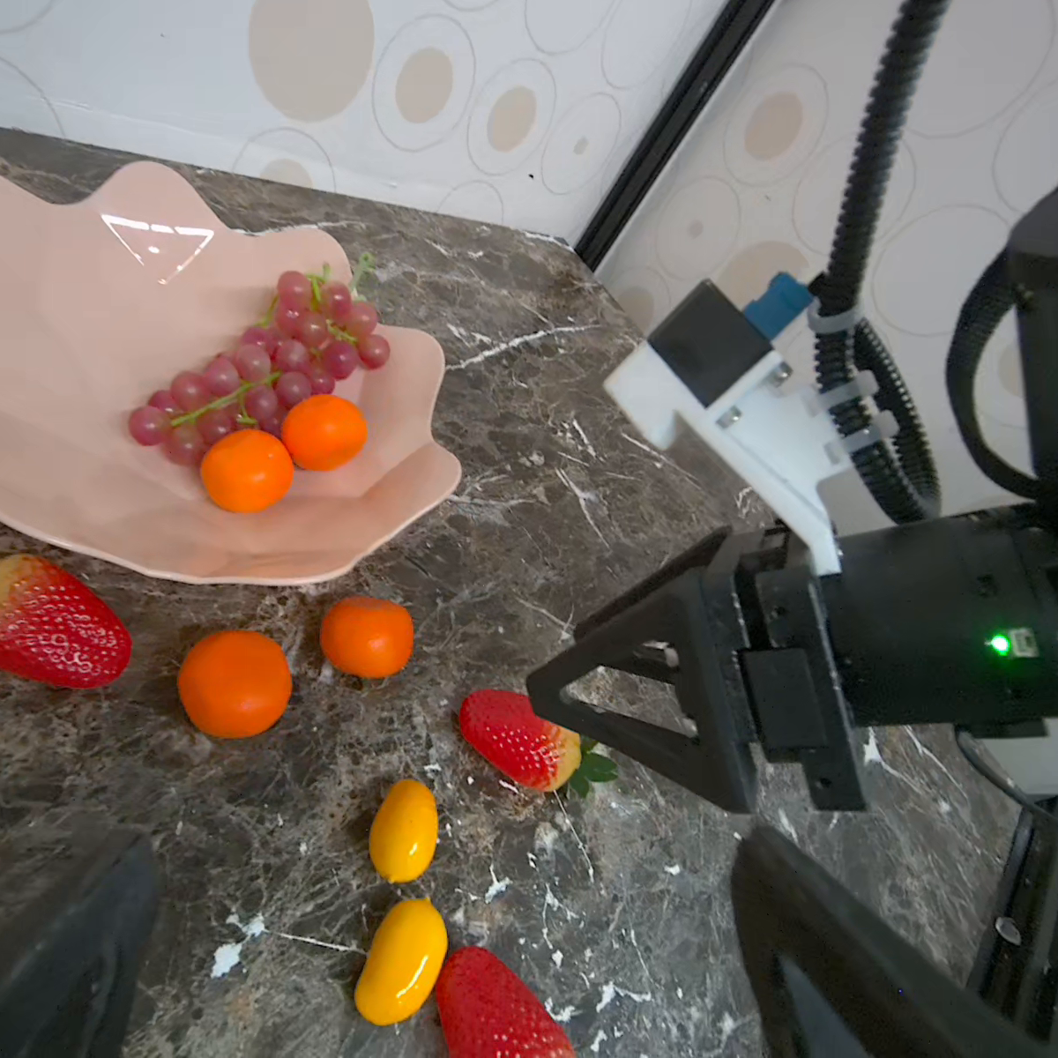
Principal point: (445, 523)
Query: What is the position of the tangerine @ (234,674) expressed in the camera frame? Axes: x right, y down, z forward. Answer in m.
Result: (-0.079, 0.052, 0.226)
